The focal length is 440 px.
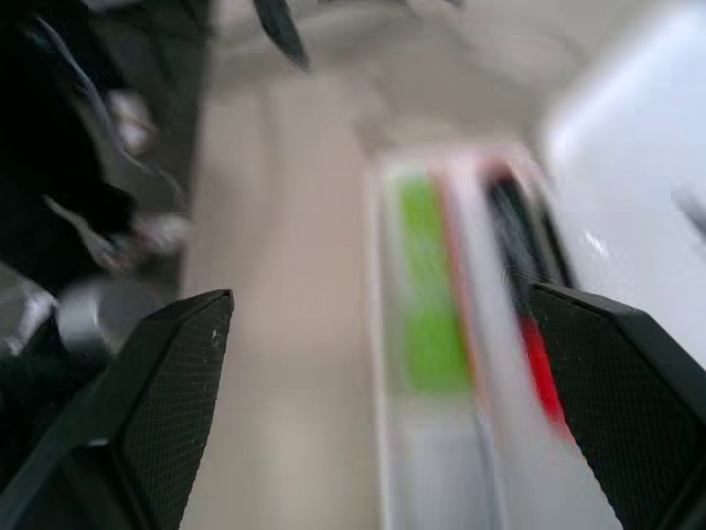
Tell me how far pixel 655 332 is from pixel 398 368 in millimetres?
133

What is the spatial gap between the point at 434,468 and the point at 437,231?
0.117 meters

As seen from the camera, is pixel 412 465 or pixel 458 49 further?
pixel 458 49

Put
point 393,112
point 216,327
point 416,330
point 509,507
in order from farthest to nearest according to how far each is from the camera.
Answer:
point 393,112 > point 416,330 > point 509,507 > point 216,327

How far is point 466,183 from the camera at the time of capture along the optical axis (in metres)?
0.245

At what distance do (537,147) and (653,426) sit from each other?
21.7 centimetres

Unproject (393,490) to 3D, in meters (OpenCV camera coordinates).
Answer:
(0.018, 0.088, 0.168)

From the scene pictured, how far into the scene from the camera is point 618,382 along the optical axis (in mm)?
70

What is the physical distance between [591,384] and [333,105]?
26.6 centimetres

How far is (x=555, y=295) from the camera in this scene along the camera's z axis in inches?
3.66

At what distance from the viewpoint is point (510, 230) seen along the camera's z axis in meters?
0.224

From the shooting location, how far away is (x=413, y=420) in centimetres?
18.2

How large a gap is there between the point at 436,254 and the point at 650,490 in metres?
0.165

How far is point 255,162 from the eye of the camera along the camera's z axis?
0.284 meters

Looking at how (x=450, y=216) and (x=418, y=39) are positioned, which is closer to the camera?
(x=450, y=216)

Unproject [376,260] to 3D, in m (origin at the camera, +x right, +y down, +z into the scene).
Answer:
(0.016, -0.002, 0.229)

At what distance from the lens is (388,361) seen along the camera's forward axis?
198 millimetres

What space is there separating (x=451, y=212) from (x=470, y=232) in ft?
0.054

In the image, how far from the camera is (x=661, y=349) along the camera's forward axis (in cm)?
6.6

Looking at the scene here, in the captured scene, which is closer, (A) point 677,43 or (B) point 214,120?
(A) point 677,43

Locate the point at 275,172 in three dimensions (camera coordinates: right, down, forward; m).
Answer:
(-0.045, -0.058, 0.276)

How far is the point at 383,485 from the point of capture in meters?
0.170

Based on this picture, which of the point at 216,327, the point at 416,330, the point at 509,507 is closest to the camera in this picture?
the point at 216,327
